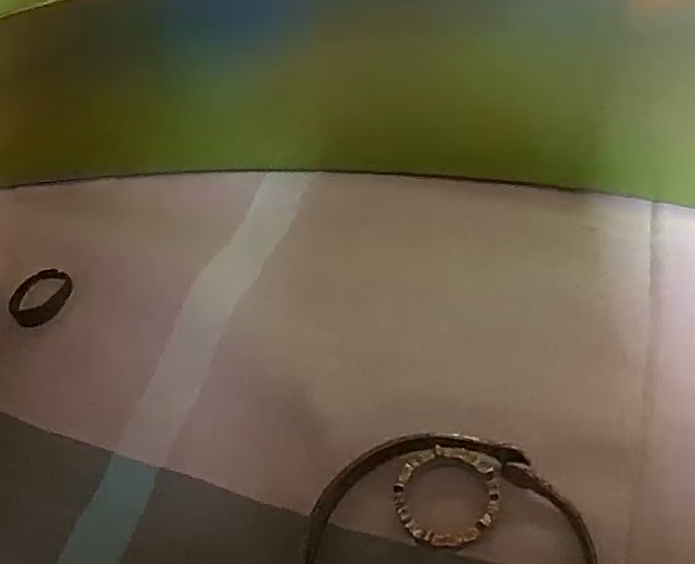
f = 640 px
Query: What's the z-distance of the spot at pixel <253, 436> from the camera? Round it. Use a full sentence.
Result: The camera's distance to the spot at pixel <253, 436> comes out to 14 centimeters.
Query: What's the front-to-back distance from the spot at pixel <559, 34> to the spot at pixel <52, 66>, relative to the camera? Round it. Use a full sentence.
Result: The depth of the spot at pixel <52, 66> exceeds that of the spot at pixel <559, 34> by 4 centimeters.
Query: Figure out the depth difference between the spot at pixel <115, 286> and the closer spot at pixel <519, 428>
Round it. Use a full sentence.
Result: Subtracting the depth of the spot at pixel <519, 428> from that of the spot at pixel <115, 286> gives 5 centimeters.
Query: Check: the spot at pixel <198, 197> nearer than 10 centimeters to camera?
Result: No
Query: Tell me the distance from the viewpoint to the spot at pixel <162, 397>. Round it. Use a full sentence.
Result: The estimated depth of the spot at pixel <162, 397> from the camera is 15 centimeters.
